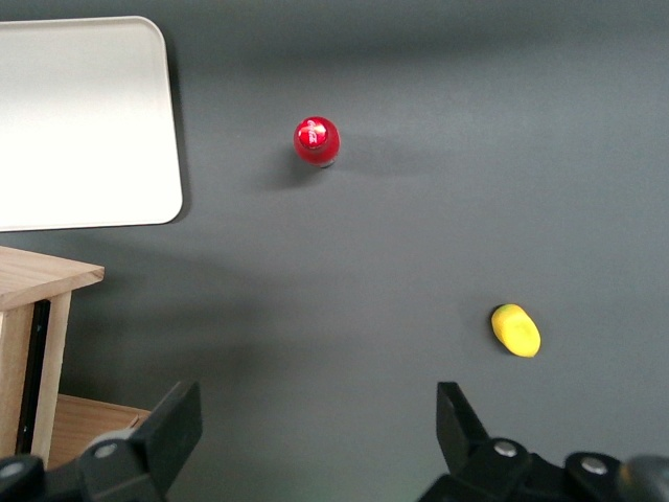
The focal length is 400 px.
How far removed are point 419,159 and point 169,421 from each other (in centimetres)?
51.1

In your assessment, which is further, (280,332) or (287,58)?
(280,332)

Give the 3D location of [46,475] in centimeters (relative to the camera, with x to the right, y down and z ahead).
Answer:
(-7.1, 5.4, 9.7)

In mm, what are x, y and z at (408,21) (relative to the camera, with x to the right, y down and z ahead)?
(93, -310, 538)

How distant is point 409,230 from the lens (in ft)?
1.91

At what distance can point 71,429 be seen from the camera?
554 mm

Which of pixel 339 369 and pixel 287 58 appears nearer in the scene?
pixel 287 58

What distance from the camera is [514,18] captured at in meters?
0.54

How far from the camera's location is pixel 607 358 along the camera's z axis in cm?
62.0

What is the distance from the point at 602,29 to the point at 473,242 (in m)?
0.34

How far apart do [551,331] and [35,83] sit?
2.689ft

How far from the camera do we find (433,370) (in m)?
0.62

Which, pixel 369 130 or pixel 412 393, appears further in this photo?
pixel 412 393

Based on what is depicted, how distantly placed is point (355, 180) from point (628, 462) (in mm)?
499

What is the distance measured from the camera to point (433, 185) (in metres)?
0.57

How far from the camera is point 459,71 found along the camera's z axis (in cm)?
54.9

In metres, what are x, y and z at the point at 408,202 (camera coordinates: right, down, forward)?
(0.098, -0.070, 0.576)

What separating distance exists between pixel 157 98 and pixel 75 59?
0.389 feet

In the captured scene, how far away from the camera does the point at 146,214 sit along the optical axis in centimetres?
57.3

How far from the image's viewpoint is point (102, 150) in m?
0.56

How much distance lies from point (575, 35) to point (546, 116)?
0.368 feet
